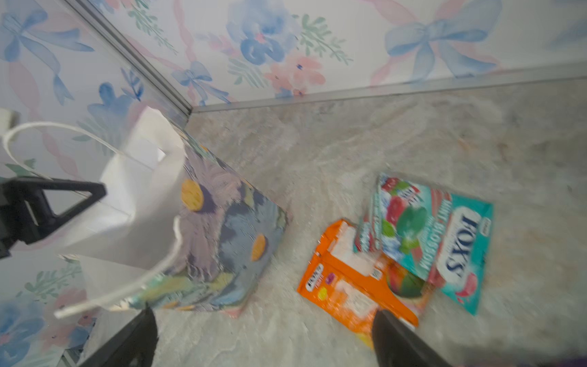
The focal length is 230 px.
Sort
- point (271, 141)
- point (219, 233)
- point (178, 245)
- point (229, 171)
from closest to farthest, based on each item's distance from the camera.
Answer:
1. point (178, 245)
2. point (219, 233)
3. point (229, 171)
4. point (271, 141)

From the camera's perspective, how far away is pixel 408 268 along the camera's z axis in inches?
12.07

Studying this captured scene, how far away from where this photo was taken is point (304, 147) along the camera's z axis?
497mm

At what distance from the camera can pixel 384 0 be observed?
381 mm

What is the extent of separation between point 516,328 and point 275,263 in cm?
31.0

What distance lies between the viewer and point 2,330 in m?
0.409

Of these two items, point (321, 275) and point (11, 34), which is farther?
point (11, 34)

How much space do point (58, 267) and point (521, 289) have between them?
861 millimetres

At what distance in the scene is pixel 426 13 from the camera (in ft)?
1.260

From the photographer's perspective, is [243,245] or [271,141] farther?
[271,141]

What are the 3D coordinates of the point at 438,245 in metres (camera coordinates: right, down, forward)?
(0.179, 0.074, 0.310)

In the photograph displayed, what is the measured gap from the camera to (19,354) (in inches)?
17.21

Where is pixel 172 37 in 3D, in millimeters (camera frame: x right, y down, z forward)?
(-296, -331, 536)

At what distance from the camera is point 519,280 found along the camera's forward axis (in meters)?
0.301

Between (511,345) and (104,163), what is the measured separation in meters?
0.833

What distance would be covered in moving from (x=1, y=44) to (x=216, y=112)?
1.464 ft

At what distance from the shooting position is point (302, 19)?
1.418 ft
